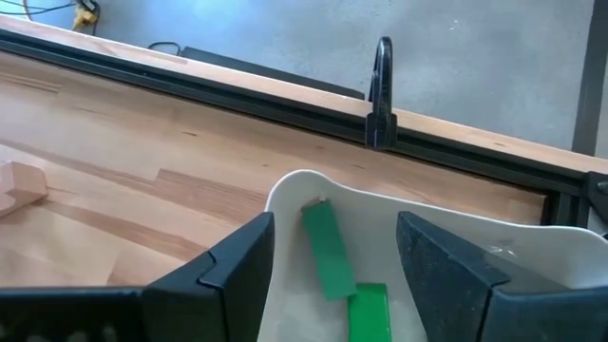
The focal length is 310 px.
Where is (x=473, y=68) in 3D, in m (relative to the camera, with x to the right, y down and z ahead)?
(0.669, -0.422, 1.250)

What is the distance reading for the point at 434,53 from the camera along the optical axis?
1.283 metres

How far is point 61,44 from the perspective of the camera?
324 millimetres

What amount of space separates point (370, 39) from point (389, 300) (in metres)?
1.294

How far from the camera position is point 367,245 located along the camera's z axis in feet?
0.831

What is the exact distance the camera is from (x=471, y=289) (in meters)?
0.065

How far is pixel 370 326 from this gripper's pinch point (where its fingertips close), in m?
0.156

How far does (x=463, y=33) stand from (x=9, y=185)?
1.499 m

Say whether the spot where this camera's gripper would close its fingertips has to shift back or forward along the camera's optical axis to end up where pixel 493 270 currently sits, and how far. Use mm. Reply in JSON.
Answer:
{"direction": "back", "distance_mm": 44}

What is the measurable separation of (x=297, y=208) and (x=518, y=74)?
1363mm

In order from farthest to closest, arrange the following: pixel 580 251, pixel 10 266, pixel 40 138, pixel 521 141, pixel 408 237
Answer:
pixel 40 138, pixel 10 266, pixel 521 141, pixel 580 251, pixel 408 237

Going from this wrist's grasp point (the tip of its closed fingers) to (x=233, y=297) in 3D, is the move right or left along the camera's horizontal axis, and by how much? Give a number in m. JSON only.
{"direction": "left", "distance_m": 0.027}

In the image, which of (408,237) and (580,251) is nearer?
(408,237)

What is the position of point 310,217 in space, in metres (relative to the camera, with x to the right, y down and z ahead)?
(0.000, 0.036, 0.249)

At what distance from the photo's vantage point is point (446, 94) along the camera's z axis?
1233 mm

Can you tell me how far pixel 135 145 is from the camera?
0.302 metres

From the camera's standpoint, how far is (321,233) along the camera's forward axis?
24.4 centimetres

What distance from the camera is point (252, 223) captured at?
95 millimetres

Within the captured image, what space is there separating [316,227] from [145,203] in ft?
0.540

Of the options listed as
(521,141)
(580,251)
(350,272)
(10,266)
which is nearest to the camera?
(580,251)

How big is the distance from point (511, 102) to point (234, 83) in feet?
4.171

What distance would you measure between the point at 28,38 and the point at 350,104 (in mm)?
356

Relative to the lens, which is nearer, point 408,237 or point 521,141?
point 408,237

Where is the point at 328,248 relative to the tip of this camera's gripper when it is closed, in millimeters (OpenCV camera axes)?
(4, 41, 131)

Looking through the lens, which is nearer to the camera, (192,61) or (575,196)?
(575,196)

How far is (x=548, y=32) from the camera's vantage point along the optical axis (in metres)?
1.266

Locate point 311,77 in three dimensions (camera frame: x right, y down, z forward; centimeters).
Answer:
(0.7, -40.3, 131.0)
